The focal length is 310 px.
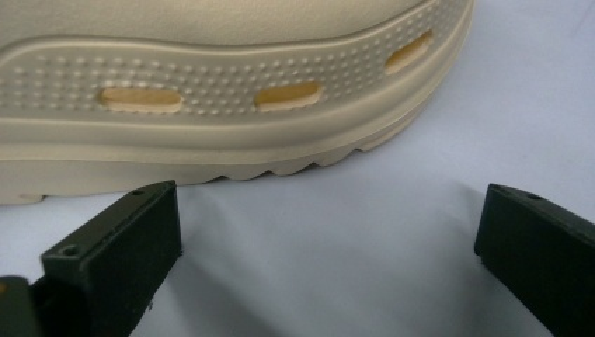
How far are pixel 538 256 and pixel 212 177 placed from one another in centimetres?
10.2

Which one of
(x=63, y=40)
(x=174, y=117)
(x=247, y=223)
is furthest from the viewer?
(x=247, y=223)

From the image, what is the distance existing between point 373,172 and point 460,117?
0.05 meters

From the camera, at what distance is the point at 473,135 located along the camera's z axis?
0.415 ft

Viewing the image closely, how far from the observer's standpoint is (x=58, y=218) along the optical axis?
0.12 meters

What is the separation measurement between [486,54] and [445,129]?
0.05 m

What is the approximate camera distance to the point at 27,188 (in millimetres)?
115

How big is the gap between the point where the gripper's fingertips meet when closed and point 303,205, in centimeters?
1.2

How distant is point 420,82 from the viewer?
4.29 inches

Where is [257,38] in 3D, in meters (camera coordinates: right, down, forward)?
(-0.010, -0.032, 0.075)

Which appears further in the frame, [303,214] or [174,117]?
[303,214]

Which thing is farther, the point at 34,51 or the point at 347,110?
the point at 347,110

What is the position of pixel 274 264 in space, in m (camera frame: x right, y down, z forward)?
(-0.008, 0.035, 0.112)

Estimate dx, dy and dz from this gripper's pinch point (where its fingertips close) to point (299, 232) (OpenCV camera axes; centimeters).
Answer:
(-0.8, 1.8, 0.3)

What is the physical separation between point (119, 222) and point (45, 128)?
5.0cm

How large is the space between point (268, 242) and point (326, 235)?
0.02 meters

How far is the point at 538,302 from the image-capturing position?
0.07 metres

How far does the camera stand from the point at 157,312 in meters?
0.10

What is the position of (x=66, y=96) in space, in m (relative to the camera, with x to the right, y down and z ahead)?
(-0.062, -0.019, 0.082)

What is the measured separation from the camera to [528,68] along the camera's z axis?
0.448 feet

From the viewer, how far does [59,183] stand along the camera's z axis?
0.378 ft

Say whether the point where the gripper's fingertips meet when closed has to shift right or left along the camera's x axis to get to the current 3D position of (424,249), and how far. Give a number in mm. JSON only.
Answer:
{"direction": "right", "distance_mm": 38}

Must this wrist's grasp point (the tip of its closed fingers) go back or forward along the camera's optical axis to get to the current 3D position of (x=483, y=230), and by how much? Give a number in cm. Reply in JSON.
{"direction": "back", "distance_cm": 2.6}

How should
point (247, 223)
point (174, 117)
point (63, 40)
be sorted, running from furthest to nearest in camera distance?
1. point (247, 223)
2. point (174, 117)
3. point (63, 40)

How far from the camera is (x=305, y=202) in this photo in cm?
12.0

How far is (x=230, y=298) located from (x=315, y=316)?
0.100 ft

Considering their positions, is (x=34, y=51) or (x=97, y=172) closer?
(x=34, y=51)
